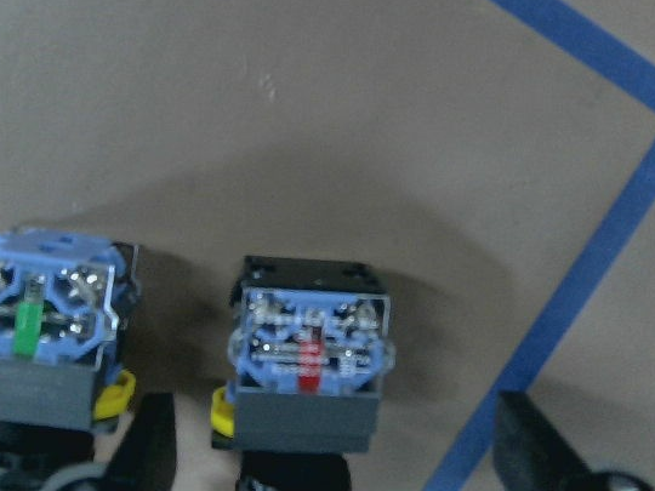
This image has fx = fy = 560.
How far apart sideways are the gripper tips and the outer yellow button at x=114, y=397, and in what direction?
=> 54 millimeters left, approximately.
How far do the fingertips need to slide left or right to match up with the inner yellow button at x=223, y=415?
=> Best guess: 29 millimeters left.
